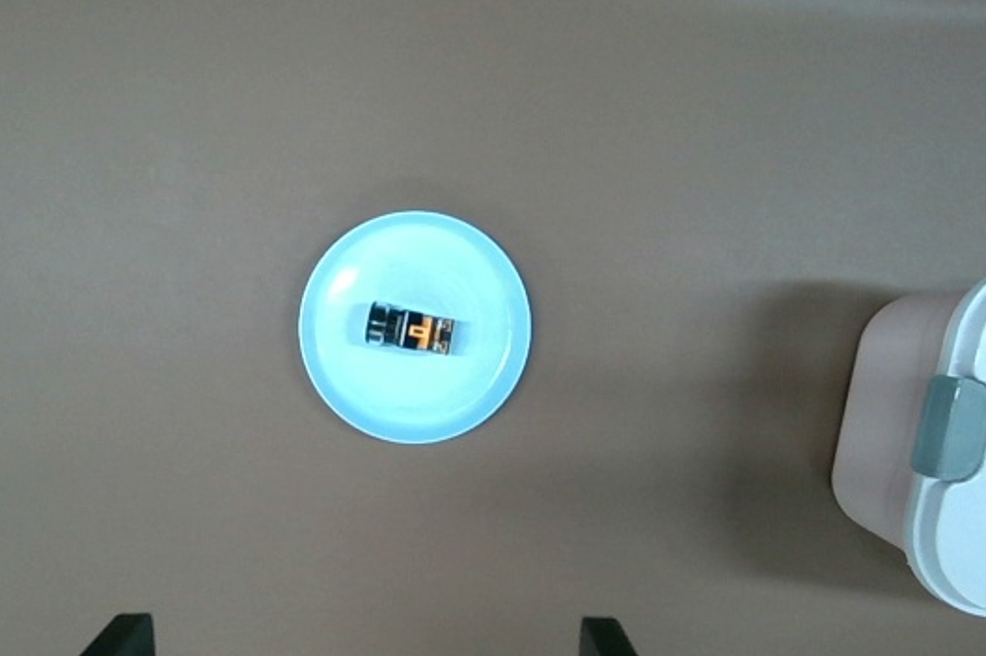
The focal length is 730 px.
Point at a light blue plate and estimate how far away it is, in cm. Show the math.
Location: (429, 263)
Edges: (299, 328), (530, 328)
Size in the image = 530 − 299 = 231 px
Real size ≈ 18.7 cm
Depth = focal length × real size / size in the image = 730 × 18.7 / 231 = 59.1 cm
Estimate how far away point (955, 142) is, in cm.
58.6
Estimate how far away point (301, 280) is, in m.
0.594
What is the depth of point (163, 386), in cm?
60.2
